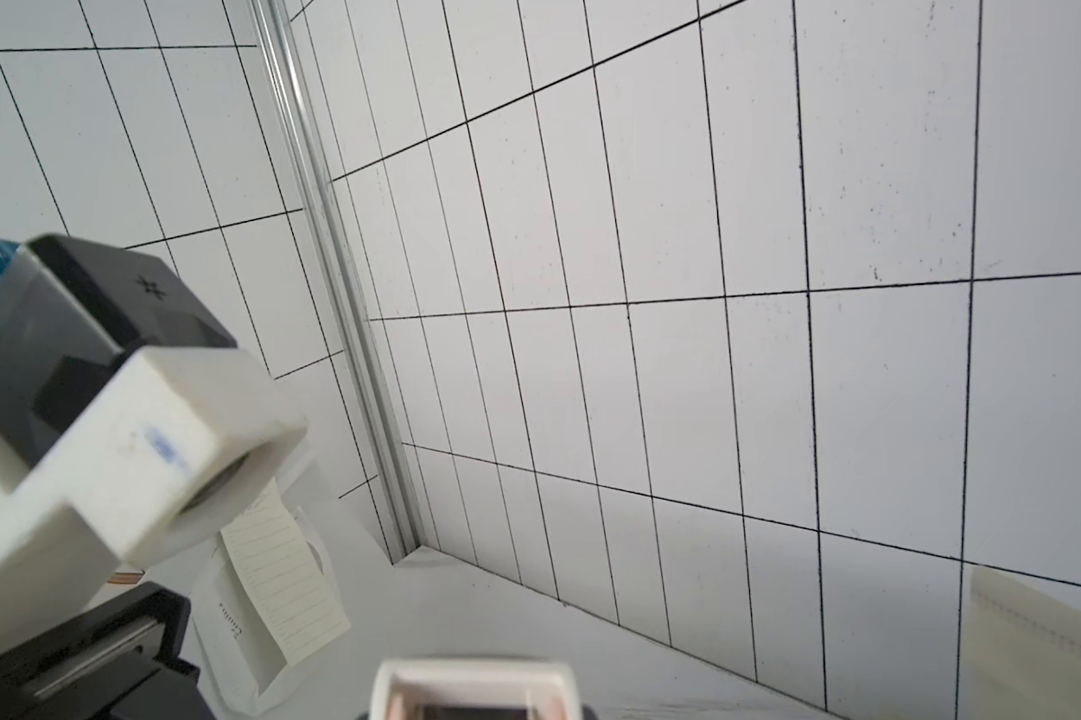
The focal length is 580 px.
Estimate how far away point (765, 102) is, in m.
0.338
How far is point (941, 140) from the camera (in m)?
0.289
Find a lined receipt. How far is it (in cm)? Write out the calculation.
Location: (291, 595)
Edge pixels: (245, 593), (312, 556)
Span in pixels = sqrt((312 - 245)**2 + (593 - 556)**2) = 77 px
True span ~ 5.9 cm
Depth = focal length * true span / span in pixels = 580 * 5.9 / 77 = 44.4 cm
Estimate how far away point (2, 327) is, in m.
0.093
